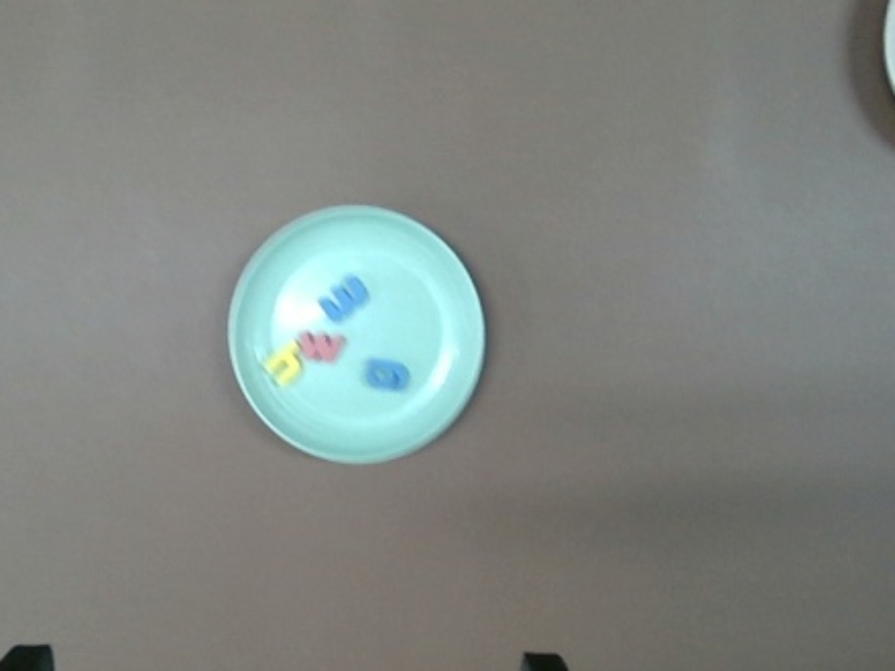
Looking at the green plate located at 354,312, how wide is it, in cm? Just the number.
19.9
